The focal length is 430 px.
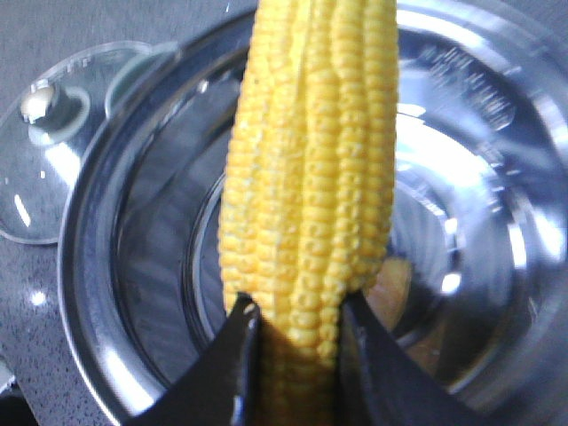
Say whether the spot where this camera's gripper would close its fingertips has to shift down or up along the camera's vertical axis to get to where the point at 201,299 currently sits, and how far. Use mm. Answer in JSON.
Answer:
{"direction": "down", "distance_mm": 28}

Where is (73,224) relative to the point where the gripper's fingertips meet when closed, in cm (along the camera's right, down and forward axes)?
(-10.1, -2.2, 8.9)

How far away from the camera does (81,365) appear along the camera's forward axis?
170 millimetres

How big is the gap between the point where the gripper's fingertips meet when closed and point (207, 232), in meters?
0.18

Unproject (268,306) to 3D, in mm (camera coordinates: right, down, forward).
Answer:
(-4, 23, 96)

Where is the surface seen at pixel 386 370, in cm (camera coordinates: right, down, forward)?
(1.7, 2.9, 7.7)

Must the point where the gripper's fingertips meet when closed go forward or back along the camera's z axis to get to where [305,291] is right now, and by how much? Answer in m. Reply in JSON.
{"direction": "back", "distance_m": 0.023}

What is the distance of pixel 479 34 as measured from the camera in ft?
0.62

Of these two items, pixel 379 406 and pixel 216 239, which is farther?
pixel 216 239

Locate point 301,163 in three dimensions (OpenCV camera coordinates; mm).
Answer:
(3, -9, 99)

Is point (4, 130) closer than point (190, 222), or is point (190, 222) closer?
point (190, 222)

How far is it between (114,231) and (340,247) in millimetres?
160

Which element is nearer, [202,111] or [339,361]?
[339,361]

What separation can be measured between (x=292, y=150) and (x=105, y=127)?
0.545ft

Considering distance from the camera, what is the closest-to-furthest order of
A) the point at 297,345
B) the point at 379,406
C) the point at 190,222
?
1. the point at 379,406
2. the point at 297,345
3. the point at 190,222

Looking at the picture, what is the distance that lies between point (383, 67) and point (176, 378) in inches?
6.28

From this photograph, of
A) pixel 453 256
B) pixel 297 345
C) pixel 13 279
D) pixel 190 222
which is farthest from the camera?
pixel 13 279

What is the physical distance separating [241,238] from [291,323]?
23 millimetres

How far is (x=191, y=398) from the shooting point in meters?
0.07

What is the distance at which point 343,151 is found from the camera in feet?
0.33

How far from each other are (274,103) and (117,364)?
12.8 cm

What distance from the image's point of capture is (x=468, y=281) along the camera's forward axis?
0.801 ft

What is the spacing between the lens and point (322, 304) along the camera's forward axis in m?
0.10

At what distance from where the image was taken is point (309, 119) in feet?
0.33

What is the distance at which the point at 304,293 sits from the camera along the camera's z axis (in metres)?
0.09

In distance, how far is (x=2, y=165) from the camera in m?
0.44

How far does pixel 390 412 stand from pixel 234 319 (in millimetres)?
43
